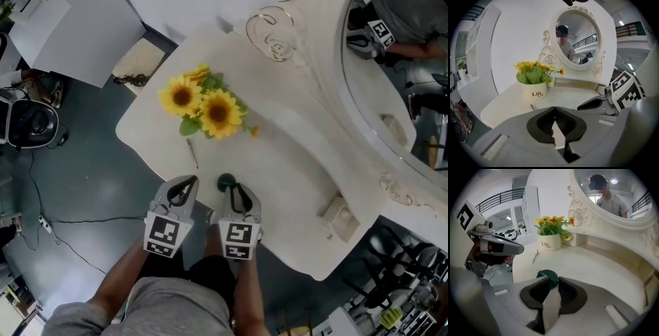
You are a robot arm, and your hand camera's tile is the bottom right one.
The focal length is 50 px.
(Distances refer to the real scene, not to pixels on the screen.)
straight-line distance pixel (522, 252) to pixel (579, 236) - 27 centimeters.
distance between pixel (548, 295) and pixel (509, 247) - 13 centimeters.
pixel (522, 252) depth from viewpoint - 12 centimeters.
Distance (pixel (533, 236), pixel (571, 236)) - 102 centimeters.
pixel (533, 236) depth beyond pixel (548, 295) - 95 centimeters.
